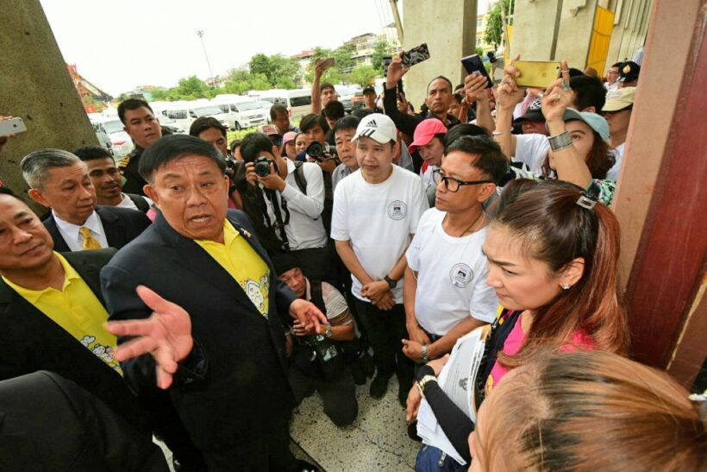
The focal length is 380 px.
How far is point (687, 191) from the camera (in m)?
0.645
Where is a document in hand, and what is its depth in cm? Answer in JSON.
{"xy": [453, 389], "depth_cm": 82.7}
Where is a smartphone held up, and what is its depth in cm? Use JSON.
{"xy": [536, 72], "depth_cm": 118.3}
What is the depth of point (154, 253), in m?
0.881
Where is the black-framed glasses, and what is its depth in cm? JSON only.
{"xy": [453, 181], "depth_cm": 105.3}
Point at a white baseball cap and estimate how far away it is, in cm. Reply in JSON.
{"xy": [377, 129], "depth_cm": 133.3}
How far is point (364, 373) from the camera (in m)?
1.560
